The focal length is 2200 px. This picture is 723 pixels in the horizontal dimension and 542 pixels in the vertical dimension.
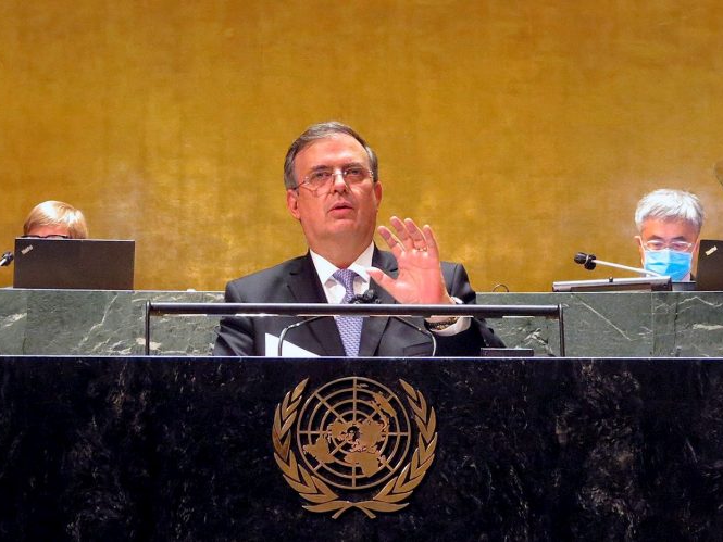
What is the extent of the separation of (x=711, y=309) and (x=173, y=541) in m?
4.42

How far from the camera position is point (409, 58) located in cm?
1409

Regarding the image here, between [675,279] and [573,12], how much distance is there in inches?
204

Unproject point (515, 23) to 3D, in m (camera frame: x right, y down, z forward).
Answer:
(0.99, -1.59, 14.12)

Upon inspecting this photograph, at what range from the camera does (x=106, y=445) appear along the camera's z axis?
314 cm

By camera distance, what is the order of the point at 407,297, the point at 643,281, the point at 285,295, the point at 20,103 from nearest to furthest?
the point at 407,297 < the point at 285,295 < the point at 643,281 < the point at 20,103

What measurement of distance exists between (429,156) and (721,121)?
6.11 feet

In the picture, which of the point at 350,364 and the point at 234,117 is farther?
the point at 234,117

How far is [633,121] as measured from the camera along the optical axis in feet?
45.9

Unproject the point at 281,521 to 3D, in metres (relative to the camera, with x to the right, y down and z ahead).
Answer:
(-0.11, 0.36, 3.13)

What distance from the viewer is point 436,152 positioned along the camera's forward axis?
14.0 m

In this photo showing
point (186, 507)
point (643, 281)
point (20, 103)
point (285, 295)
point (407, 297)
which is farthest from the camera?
point (20, 103)

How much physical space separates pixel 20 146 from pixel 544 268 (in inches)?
133

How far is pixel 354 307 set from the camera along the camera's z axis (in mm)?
3721

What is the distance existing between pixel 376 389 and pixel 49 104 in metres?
10.9

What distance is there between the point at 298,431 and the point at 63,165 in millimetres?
10749

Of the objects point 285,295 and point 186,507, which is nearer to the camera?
point 186,507

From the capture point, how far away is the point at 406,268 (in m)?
4.82

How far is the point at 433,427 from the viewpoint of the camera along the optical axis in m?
3.18

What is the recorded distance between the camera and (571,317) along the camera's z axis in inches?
293

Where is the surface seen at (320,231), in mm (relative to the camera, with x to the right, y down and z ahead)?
(-108, -102, 5746)

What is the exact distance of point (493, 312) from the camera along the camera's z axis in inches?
152
